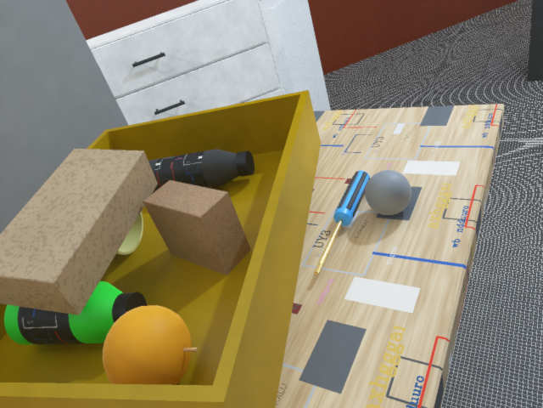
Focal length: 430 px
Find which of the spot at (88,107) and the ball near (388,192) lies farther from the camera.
the spot at (88,107)
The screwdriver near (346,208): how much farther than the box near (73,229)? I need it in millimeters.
approximately 66 mm
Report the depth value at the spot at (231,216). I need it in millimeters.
approximately 397 mm
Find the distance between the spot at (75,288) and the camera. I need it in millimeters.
approximately 335 mm
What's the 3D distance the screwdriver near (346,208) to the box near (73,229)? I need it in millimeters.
approximately 242 mm
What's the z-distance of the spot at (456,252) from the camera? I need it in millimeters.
approximately 357 mm
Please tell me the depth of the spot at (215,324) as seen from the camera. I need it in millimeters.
approximately 362 mm
